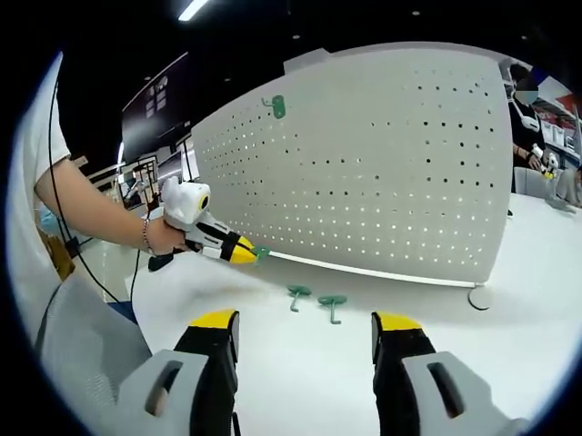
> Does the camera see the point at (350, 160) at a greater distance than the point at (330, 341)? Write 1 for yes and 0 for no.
1
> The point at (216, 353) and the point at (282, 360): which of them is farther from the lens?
the point at (282, 360)
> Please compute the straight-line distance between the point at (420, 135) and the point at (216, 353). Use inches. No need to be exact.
12 inches
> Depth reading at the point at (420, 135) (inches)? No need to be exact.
8 inches
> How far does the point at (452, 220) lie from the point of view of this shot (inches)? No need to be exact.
9 inches
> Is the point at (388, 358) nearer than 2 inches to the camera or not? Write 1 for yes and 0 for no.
0
